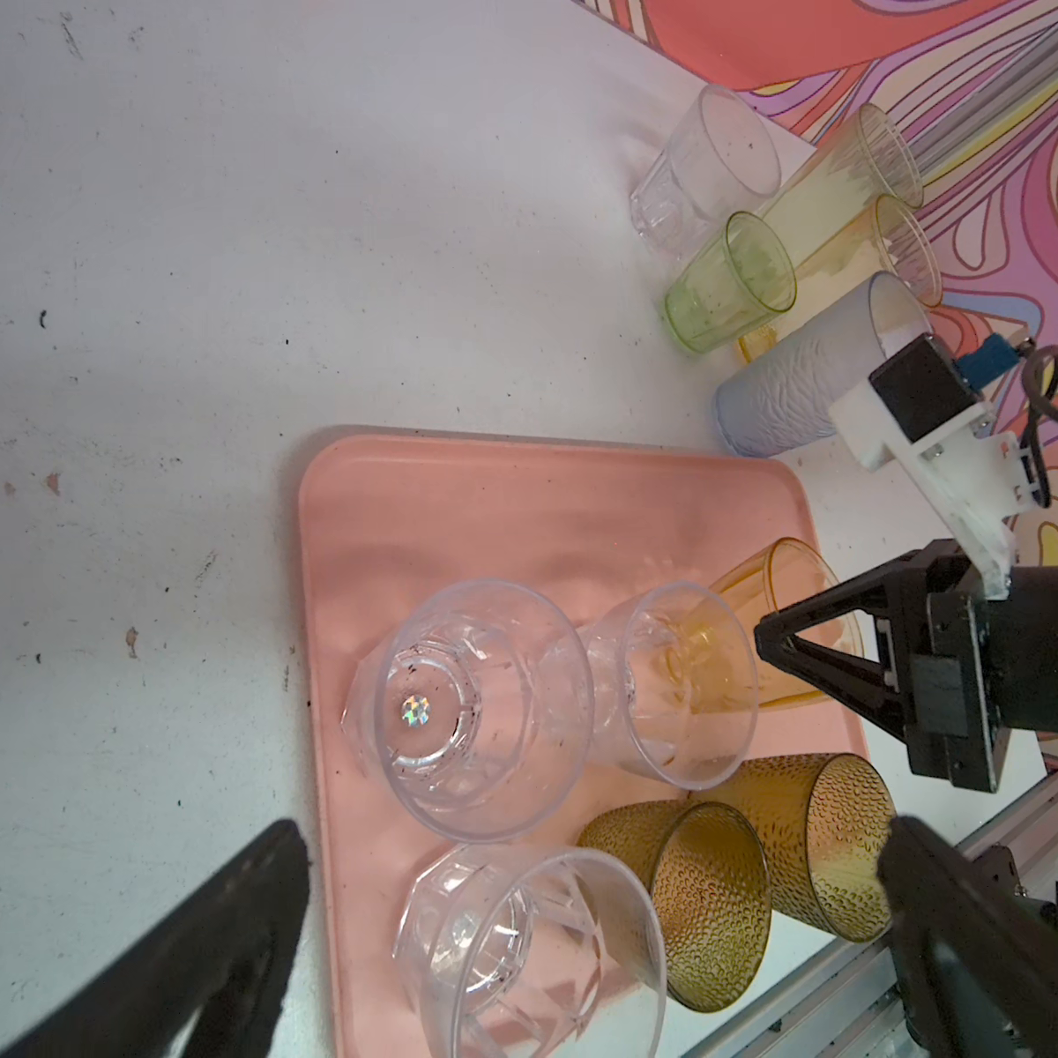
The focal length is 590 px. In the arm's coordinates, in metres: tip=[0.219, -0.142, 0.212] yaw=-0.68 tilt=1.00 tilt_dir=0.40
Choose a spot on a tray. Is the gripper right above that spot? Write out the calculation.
Tray: at (585, 523)
Going straight down, the gripper lands at: (313, 799)
Error right in the picture ~ 0.133 m
Error up in the picture ~ 0.140 m
Picture right, in the arm's axes = (cos(yaw), sin(yaw)) = (cos(-0.68), sin(-0.68)) = (0.778, -0.629)
Picture up, in the arm's axes = (-sin(yaw), cos(yaw)) = (0.629, 0.778)
Move = error right * picture right + error up * picture up = 0.133 * (0.778, -0.629) + 0.140 * (0.629, 0.778) = (0.192, 0.025) m
Target = tip + move = (0.219, -0.142) + (0.192, 0.025) = (0.411, -0.117) m
Distance to move = sqrt(0.192**2 + 0.025**2) = 0.194 m
Lined up (within 0.02 m)? 0.194 >= 0.02, so no
